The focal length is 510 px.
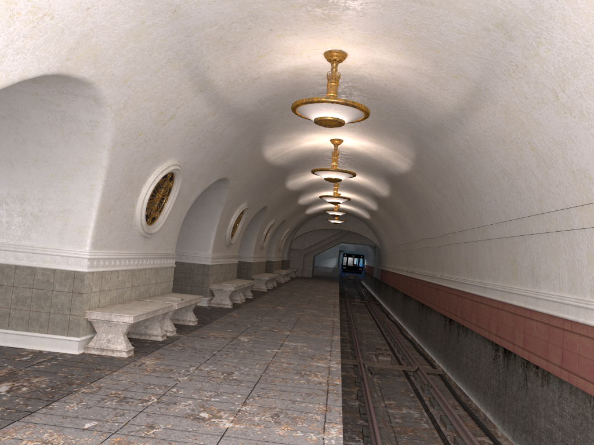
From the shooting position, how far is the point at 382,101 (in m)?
8.12

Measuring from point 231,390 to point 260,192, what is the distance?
9.56 metres

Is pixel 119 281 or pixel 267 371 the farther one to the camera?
pixel 119 281

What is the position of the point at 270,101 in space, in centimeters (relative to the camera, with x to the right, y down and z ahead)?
(-43, -192, 816)

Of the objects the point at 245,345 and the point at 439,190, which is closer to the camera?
the point at 245,345

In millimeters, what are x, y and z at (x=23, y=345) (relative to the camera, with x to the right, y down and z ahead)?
(-3269, 1467, 6149)

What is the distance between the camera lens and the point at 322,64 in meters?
6.96

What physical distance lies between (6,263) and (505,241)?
272 inches

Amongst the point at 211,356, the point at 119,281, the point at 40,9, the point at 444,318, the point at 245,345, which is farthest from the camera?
the point at 444,318

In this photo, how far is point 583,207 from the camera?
206 inches

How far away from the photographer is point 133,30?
469 centimetres

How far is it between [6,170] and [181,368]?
10.4 ft

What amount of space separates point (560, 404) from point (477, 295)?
361cm

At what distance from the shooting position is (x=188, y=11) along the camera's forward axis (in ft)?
16.0

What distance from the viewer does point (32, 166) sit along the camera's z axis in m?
6.12

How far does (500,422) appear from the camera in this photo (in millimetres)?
7938

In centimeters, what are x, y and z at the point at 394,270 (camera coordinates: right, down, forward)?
(443, 219, 2329)

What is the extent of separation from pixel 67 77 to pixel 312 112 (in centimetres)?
285

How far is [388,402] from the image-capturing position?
944cm

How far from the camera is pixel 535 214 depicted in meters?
6.48

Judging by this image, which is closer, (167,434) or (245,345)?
(167,434)

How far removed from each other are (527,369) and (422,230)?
7.87m

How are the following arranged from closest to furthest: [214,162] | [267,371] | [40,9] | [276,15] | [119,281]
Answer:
[40,9] → [276,15] → [267,371] → [119,281] → [214,162]
